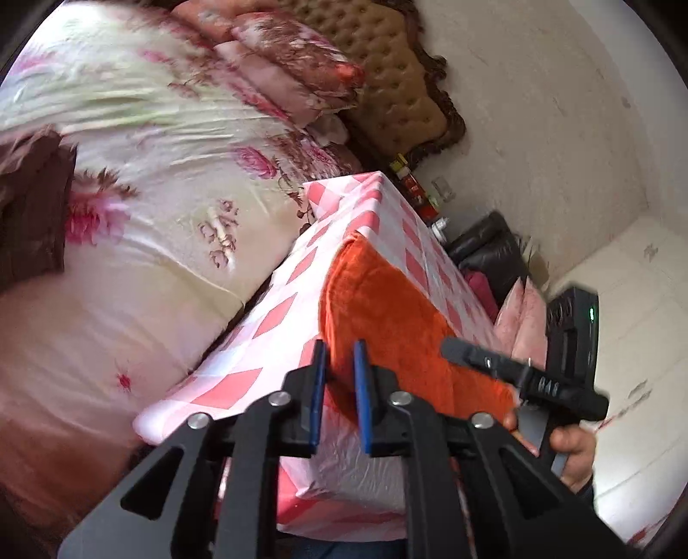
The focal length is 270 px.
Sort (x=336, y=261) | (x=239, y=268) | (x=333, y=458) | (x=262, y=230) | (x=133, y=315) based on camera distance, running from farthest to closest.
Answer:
(x=262, y=230), (x=239, y=268), (x=133, y=315), (x=336, y=261), (x=333, y=458)

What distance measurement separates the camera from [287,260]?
1.664 ft

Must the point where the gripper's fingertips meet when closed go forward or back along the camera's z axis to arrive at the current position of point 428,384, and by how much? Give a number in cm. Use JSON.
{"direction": "forward", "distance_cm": 7.6}

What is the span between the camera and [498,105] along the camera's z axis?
116.1 cm

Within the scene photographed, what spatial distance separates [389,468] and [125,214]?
1.403 ft

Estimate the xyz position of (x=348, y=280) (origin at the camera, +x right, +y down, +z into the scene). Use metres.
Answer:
(0.005, -0.002, 0.191)

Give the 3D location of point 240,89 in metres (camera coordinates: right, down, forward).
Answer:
(-0.402, -0.765, 0.781)

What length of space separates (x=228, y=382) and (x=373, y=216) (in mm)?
267

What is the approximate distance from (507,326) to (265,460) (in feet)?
4.683

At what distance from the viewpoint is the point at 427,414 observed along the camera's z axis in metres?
0.070

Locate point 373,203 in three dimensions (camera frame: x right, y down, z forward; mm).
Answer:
(47, -120, 384)

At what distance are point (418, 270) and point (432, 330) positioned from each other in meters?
0.145

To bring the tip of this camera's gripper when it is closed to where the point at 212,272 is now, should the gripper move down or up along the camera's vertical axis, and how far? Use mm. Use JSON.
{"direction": "up", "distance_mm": 52}

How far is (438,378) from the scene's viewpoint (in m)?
0.223

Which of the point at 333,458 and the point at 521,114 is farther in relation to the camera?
the point at 521,114

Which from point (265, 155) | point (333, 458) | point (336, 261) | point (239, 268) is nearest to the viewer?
point (333, 458)

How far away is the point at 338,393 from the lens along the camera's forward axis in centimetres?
13.6

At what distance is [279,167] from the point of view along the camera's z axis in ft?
2.254

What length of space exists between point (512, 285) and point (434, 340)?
1.396m

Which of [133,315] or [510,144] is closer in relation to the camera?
[133,315]

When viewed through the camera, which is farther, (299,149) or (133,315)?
(299,149)

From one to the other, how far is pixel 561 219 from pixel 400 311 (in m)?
1.997

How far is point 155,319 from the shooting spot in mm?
265

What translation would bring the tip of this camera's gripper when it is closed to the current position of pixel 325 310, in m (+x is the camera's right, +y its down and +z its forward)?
(-0.010, -0.018, 0.039)

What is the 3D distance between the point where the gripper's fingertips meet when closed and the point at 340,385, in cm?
2.0

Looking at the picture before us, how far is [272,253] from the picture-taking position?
508 millimetres

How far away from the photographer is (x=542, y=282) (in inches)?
55.94
